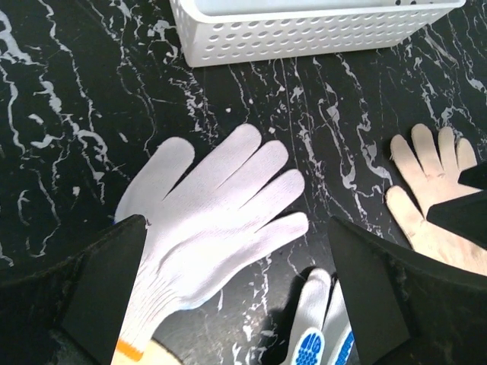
the white perforated plastic basket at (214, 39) ahead of fingertips along the gripper's pointing direction: 16.8 cm.
required lateral move for the plain white knit glove at (210, 227): Left.
the plain white knit glove at (210, 227) ahead of fingertips along the gripper's pointing direction: 6.0 cm.
fingertip-to-white perforated plastic basket lateral offset: Left 2.0 cm.
